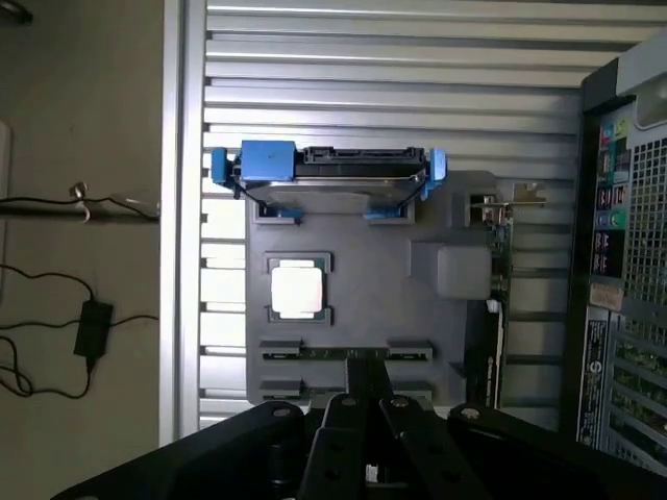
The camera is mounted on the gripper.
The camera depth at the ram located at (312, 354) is 350mm.
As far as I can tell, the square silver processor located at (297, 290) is 343mm from the camera.
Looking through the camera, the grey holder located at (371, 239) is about 354mm away.
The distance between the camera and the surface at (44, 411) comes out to 1254mm.
